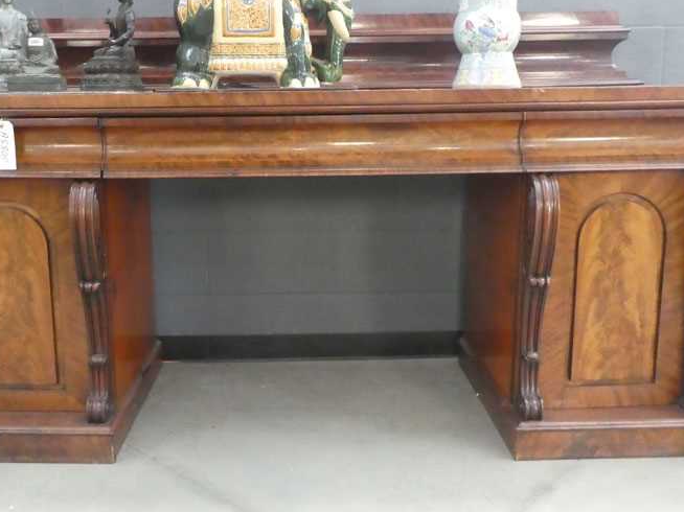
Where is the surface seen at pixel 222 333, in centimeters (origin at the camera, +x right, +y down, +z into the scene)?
(-46, 30, 265)

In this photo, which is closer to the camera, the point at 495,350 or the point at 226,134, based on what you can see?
the point at 226,134

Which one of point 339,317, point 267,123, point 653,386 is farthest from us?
point 339,317

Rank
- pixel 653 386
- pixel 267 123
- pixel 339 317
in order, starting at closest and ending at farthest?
pixel 267 123 → pixel 653 386 → pixel 339 317

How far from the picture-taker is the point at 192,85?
6.17 feet

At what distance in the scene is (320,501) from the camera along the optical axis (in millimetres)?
1786

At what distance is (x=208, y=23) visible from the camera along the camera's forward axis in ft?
6.09

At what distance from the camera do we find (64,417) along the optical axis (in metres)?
1.92

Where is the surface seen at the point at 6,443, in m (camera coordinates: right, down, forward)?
(-0.93, 0.52, 1.87)

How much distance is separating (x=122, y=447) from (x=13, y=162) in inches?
34.5

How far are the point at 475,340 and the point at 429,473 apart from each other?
2.27 ft

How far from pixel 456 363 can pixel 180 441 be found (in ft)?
3.69

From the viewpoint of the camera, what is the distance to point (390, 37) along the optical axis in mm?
2359

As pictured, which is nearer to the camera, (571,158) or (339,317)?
(571,158)

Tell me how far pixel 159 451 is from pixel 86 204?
757mm

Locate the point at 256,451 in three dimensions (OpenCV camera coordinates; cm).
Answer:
(-25, 57, 202)

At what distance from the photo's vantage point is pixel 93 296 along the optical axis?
5.95ft

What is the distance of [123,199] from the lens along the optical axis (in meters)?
2.09

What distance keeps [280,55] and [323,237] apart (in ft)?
2.95

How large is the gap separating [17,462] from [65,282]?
0.52 metres

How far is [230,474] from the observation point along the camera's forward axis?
6.20 ft

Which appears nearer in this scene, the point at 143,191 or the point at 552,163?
the point at 552,163

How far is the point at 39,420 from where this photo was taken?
74.7 inches
